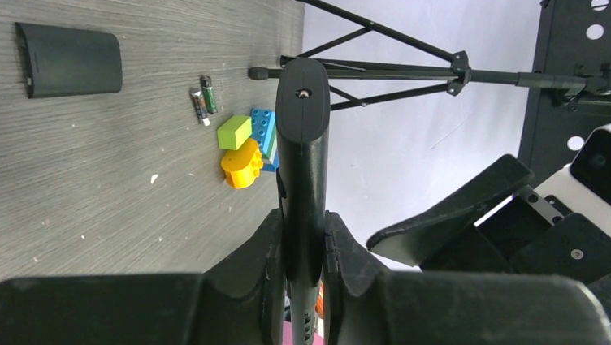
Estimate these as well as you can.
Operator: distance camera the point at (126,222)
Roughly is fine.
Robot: I'd estimate 0.29 meters.
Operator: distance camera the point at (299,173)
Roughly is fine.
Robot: I'd estimate 0.09 meters.
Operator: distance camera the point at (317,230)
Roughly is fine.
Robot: I'd estimate 0.11 meters.
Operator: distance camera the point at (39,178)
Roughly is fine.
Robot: I'd estimate 0.21 meters.
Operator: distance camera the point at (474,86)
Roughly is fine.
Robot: I'd estimate 0.74 meters.
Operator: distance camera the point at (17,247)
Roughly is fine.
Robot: I'd estimate 0.20 meters.
